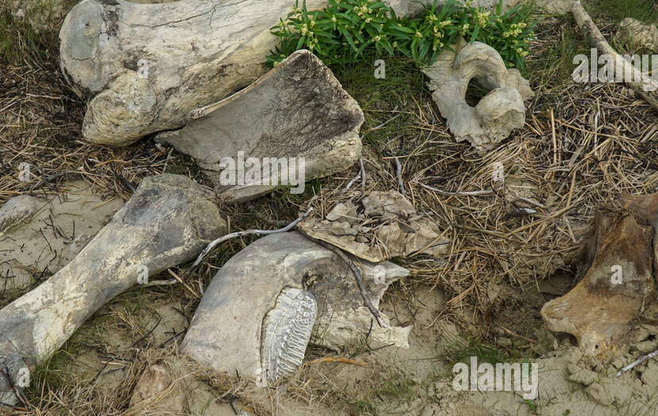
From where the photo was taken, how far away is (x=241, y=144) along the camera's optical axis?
373 centimetres

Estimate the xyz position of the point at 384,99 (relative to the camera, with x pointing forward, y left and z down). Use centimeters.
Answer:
(411, -30, -61)

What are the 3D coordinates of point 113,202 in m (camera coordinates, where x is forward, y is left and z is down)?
(3.73, 1.13, -0.03)

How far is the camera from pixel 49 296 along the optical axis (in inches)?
121

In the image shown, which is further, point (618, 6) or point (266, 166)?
point (618, 6)

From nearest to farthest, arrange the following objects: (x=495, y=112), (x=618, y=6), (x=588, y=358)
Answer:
(x=588, y=358) → (x=495, y=112) → (x=618, y=6)

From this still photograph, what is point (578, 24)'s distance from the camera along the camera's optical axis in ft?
14.9

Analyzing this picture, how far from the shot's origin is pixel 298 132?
3641 mm

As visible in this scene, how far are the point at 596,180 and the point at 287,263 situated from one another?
1737mm

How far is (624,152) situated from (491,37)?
0.93m

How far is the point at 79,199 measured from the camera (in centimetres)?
372

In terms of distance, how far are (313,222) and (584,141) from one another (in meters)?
1.60

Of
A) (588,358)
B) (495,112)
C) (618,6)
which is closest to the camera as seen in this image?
(588,358)

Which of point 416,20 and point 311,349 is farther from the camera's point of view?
point 416,20

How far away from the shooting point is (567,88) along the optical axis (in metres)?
4.23

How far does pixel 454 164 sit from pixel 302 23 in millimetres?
1093

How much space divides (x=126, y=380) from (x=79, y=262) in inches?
23.1

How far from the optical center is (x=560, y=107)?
13.6 feet

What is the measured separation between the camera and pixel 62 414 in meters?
2.87

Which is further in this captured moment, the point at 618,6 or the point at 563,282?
the point at 618,6

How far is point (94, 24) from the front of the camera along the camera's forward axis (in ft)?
11.8

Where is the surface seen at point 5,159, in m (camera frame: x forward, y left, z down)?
(3.81, 1.76, -0.27)

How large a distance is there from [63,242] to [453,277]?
1.92 metres
